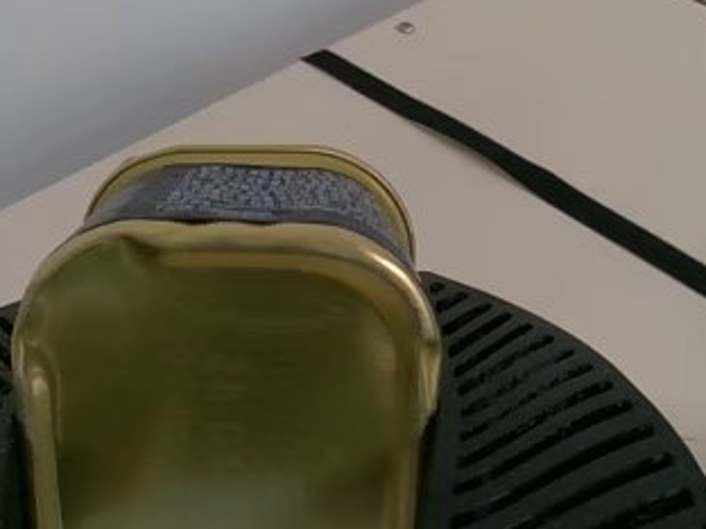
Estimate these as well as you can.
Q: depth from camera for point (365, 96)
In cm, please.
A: Point (365, 96) sits 59.4 cm from the camera.
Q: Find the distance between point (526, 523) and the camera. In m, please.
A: Looking through the camera, point (526, 523) is about 0.085 m away.
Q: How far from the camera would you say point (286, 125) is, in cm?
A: In camera coordinates, point (286, 125) has a depth of 56.4 cm.
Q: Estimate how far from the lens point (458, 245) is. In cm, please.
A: From the lens, point (458, 245) is about 50.2 cm away.
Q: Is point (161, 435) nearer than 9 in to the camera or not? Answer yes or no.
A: yes
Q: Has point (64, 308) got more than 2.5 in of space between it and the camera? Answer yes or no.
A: yes
